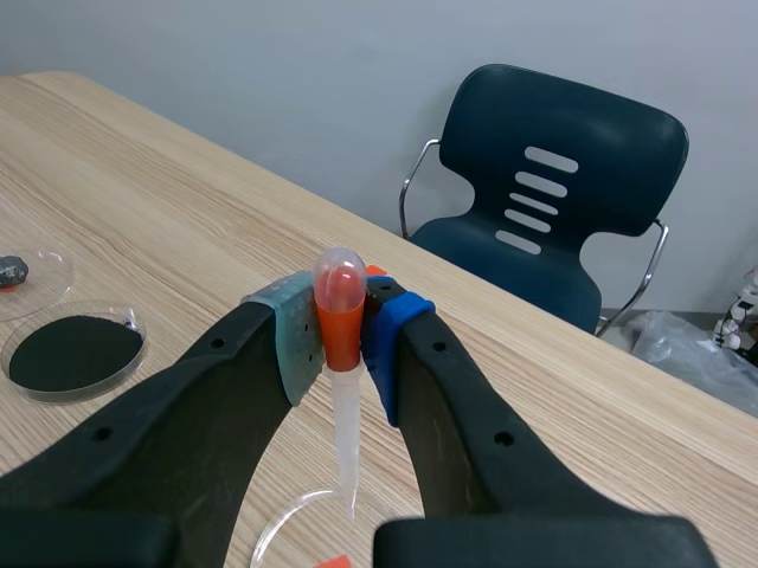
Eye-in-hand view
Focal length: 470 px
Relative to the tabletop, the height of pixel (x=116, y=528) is 0.235 metres.
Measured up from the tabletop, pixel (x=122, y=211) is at 0.000 metres.
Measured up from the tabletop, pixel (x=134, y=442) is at 0.229 metres.
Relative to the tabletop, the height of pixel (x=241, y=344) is 0.221 metres.
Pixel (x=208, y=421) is 0.218 metres above the tabletop.
